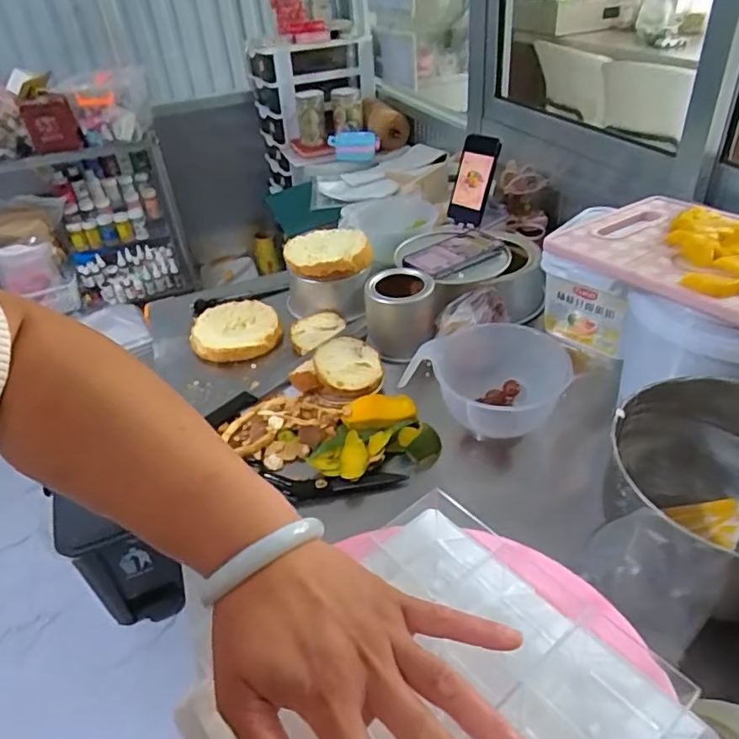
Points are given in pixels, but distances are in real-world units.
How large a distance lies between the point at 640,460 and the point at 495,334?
216mm

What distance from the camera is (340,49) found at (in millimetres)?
1611

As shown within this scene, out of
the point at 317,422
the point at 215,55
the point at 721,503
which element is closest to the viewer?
the point at 721,503

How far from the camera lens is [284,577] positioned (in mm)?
296

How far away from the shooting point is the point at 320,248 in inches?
35.94

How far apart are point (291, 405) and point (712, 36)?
2.245 ft

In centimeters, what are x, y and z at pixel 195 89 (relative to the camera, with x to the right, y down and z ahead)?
(-64.1, -103.2, 211.8)

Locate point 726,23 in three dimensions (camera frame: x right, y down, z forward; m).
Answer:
(0.425, -0.411, 0.683)

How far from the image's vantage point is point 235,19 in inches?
81.45

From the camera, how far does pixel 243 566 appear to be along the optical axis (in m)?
0.29

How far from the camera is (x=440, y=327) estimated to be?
0.81 m

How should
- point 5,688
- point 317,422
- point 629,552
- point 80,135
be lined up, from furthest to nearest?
point 80,135 → point 5,688 → point 317,422 → point 629,552

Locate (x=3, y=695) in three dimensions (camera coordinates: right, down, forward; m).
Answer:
(-0.788, 0.703, 1.238)

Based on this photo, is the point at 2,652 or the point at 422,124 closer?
the point at 2,652

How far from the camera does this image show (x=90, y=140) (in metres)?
1.49

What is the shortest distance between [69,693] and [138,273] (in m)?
1.07

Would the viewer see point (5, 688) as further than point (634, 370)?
Yes

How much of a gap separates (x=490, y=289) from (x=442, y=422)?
0.685ft

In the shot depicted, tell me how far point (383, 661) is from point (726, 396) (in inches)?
17.81

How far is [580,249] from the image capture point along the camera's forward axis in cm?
63.2

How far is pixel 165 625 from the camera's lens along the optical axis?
4.244ft

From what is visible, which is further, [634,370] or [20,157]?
[20,157]

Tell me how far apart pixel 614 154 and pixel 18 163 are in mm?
1427
